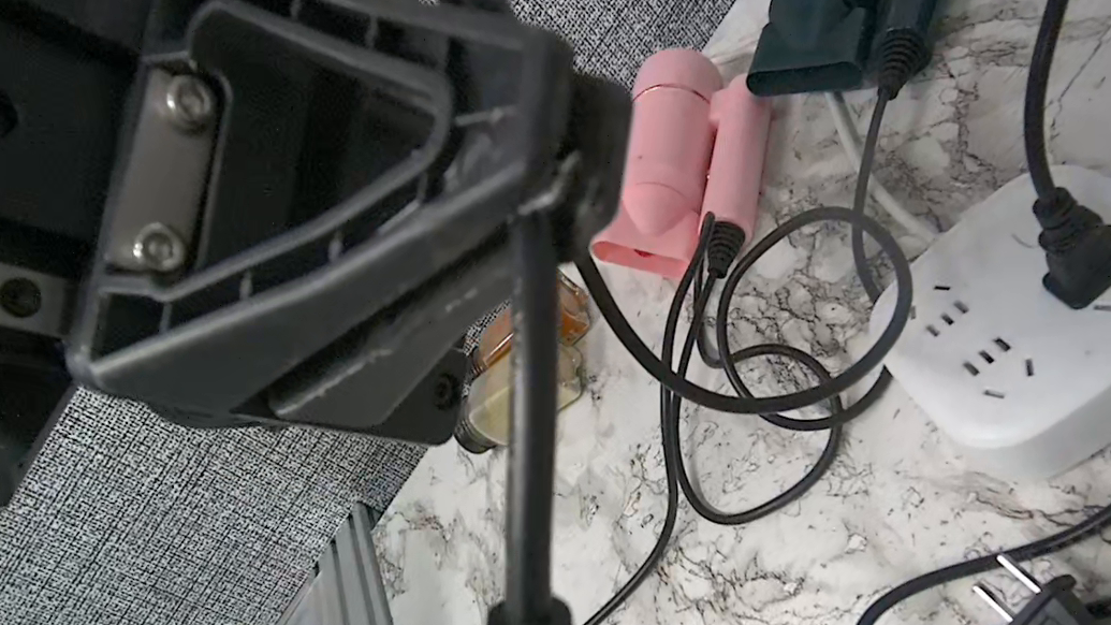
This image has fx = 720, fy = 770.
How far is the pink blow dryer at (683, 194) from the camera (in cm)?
51.6
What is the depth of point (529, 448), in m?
0.08
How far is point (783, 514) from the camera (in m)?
0.34
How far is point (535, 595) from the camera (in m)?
0.08
